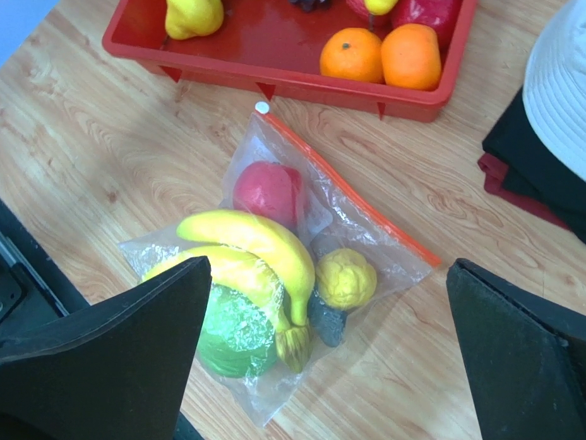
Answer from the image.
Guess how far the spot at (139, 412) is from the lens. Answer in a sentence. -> From the viewpoint of this photo, the spot at (139, 412) is 10.0 cm away.
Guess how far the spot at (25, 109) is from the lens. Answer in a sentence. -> From the viewpoint of this photo, the spot at (25, 109) is 66.3 cm away.
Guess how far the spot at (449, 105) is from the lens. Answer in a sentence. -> From the viewpoint of this photo, the spot at (449, 105) is 45.3 cm away.
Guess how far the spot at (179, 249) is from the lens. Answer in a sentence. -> From the viewpoint of this photo, the spot at (179, 249) is 39.0 cm away.
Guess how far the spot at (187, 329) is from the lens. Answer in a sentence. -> From the viewpoint of this photo, the spot at (187, 329) is 12.9 cm away.
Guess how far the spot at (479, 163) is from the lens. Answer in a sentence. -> From the viewpoint of this photo, the spot at (479, 163) is 41.1 cm away.
